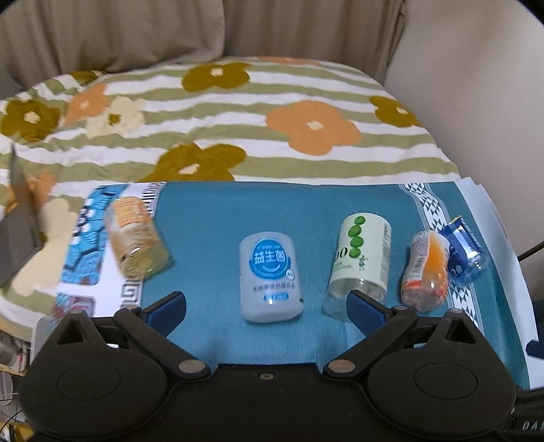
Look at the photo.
Q: How far does the camera sit from the point at (189,314) in cm? Round it. Just the number.
A: 26
Q: What is the distance between the camera and the point at (192,376) in cm? Round it. Just the number.
A: 6
Q: Which one's further back, the point at (357,140) or the point at (229,228)?
A: point at (357,140)
Q: Depth estimate for the point at (330,81), please. Answer in cm. Round it. Just the number.
A: 88
Q: please estimate depth for the point at (282,295)
Answer in cm. Round it. Just the number.
A: 21
Q: What is the depth value of the point at (443,328) in cm? Round it. Just the number.
A: 7
Q: distance the point at (189,314) and the point at (192,376)
Answer in cm. Round it. Just the number.
A: 21
